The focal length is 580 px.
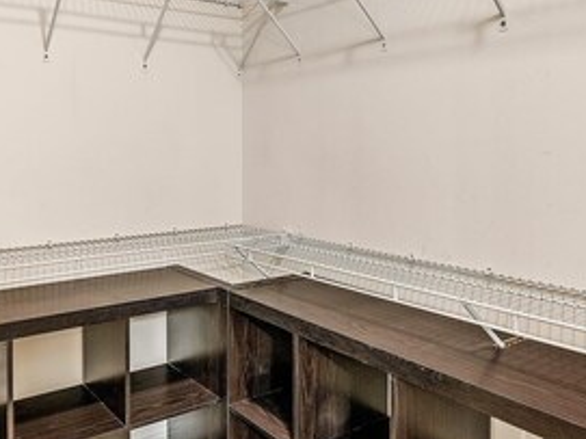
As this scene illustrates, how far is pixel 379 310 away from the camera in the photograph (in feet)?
5.64

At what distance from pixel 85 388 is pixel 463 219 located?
136 centimetres

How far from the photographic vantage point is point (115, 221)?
216 centimetres

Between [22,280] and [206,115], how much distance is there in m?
0.98

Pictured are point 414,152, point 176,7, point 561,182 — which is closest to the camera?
point 561,182

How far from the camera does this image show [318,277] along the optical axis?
1.95 meters

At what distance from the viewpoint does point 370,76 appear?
1.96 metres

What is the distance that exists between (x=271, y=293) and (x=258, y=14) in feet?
3.99

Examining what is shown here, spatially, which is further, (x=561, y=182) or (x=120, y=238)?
(x=120, y=238)

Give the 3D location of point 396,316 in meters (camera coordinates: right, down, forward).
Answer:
(0.27, 0.26, 1.66)

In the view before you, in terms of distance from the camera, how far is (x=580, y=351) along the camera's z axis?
143cm

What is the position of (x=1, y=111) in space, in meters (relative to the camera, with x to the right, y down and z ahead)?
(-0.98, -0.37, 1.83)

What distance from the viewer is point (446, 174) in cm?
178

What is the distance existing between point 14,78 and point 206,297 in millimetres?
982

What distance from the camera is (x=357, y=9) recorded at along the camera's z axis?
6.49 ft

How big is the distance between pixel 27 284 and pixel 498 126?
150cm

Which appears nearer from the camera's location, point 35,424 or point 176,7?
point 35,424

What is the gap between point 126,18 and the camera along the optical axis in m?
2.11

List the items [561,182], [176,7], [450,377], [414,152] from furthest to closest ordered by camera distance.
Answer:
[176,7]
[414,152]
[561,182]
[450,377]

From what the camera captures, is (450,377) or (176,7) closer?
(450,377)

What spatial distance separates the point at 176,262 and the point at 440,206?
969 millimetres

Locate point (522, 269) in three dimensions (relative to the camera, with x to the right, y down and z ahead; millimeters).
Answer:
(591, 120, 1627)

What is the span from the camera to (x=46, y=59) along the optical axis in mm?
1918
